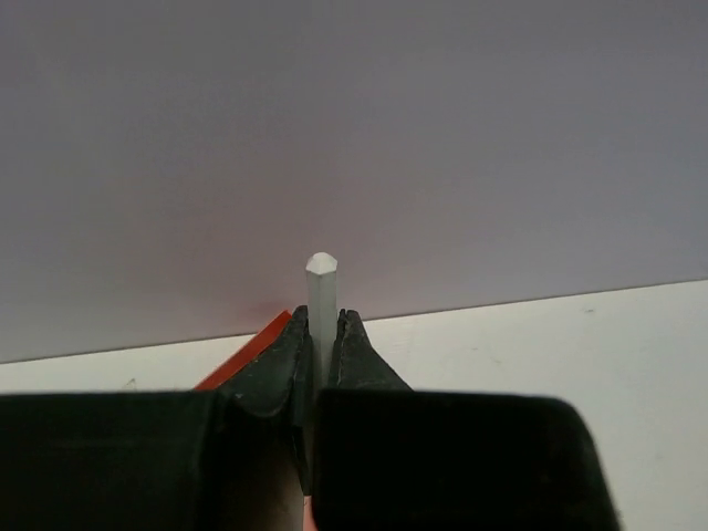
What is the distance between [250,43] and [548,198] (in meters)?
0.257

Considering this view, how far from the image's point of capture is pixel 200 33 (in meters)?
0.205

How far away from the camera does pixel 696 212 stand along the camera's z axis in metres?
0.399

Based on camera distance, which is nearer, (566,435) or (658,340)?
(566,435)

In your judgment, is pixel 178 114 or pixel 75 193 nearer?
pixel 178 114

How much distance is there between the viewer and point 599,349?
460mm

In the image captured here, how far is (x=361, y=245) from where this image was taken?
1.198 ft

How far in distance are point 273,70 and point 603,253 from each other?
370 mm

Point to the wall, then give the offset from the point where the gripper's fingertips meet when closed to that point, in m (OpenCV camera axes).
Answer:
(354, 133), offset (0.011, -0.101, 0.119)

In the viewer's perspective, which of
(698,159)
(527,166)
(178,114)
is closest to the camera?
(178,114)

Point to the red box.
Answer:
(241, 356)

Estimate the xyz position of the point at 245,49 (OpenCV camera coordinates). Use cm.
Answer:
(-5.0, -11.0, 21.5)

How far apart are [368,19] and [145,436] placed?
0.226m

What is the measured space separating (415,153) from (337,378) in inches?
9.08

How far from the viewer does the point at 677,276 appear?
49.6cm

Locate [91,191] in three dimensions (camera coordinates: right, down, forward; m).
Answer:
(-0.163, -0.050, 0.275)

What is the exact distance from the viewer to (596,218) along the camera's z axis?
1.253ft

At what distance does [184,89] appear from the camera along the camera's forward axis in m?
0.227

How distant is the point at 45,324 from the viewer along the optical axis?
396 mm
